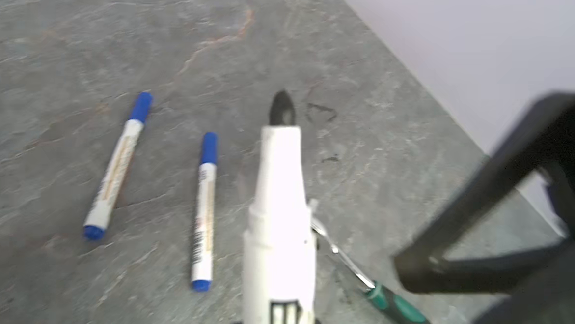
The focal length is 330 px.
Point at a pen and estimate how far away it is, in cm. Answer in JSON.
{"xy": [98, 218], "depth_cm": 24.3}
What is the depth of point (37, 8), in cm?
34.2
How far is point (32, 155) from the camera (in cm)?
26.3
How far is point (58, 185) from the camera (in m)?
0.258
